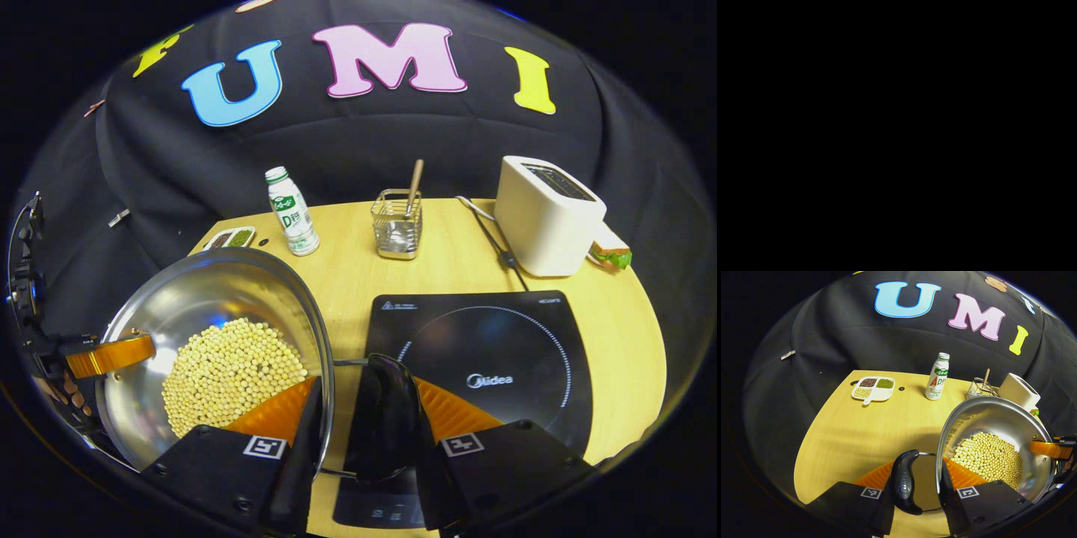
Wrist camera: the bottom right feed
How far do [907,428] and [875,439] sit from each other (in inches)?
4.05

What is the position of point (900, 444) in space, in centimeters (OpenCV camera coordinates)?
(0.2, 12.1, 29.9)

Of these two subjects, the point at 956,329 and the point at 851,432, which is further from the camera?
the point at 956,329

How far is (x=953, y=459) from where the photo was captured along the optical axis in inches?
6.08

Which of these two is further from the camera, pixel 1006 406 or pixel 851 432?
pixel 851 432

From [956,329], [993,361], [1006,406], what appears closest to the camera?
[1006,406]

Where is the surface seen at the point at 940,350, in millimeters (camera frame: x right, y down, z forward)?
(214, -344, 568)

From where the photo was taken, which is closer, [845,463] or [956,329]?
[845,463]

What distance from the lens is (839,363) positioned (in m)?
0.60

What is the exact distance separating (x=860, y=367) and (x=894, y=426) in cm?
46.0

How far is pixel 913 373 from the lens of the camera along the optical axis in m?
0.68

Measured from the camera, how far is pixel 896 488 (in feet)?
0.24

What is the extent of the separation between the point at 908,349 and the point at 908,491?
0.65 meters

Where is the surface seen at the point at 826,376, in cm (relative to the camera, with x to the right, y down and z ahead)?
(-46.9, -19.9, 64.0)

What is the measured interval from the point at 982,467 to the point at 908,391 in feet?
1.34

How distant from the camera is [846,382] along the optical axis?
51.8 centimetres

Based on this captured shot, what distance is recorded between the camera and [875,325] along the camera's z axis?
467 millimetres

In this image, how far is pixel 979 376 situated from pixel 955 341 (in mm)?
324

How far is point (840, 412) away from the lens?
373mm

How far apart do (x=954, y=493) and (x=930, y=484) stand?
198mm

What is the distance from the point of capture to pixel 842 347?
0.53m

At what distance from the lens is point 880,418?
0.37 metres

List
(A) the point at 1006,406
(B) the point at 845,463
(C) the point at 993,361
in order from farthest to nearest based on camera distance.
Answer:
(C) the point at 993,361 > (B) the point at 845,463 > (A) the point at 1006,406
